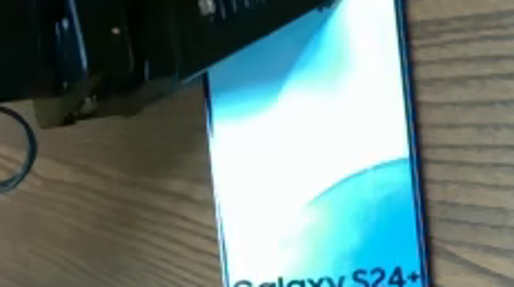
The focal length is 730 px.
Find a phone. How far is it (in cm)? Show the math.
Location: (308, 94)
Edge pixels: (208, 116), (410, 98)
Size in pixels = sqrt((410 - 208)**2 + (116 - 98)**2) = 203 px
Actual size ~ 7.8 cm
Depth = focal length * actual size / size in pixels = 730 * 7.8 / 203 = 28.0 cm
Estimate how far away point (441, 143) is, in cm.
26.3
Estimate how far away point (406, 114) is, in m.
0.261
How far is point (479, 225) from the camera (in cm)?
25.8
